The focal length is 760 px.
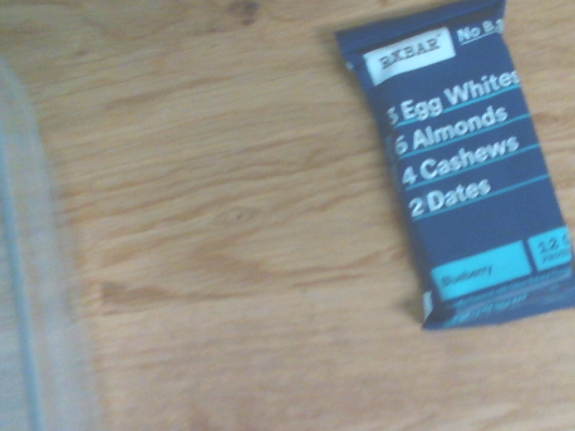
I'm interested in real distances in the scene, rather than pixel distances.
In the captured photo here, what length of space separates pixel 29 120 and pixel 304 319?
13.7 cm

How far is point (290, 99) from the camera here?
305 mm

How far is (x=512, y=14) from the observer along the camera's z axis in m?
0.30

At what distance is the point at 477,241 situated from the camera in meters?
0.27

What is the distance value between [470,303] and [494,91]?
0.260 feet

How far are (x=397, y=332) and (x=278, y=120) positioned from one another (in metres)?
0.10

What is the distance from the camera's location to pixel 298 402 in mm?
287

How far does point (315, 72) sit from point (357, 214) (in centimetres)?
6.0

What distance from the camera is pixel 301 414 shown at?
0.29 m

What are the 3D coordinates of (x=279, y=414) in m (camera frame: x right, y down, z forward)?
(-0.003, 0.075, 0.287)

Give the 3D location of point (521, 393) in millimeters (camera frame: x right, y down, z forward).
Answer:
(86, 66, 279)

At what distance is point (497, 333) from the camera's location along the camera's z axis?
0.928 ft

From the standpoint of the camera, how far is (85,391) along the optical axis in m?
0.29

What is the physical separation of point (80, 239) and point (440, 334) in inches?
5.69

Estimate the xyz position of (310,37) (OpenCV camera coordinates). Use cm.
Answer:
(0.9, -7.2, 30.8)

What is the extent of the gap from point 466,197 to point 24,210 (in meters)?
0.17

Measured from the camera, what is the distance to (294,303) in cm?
29.2

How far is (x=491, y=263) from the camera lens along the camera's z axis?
27.2 centimetres
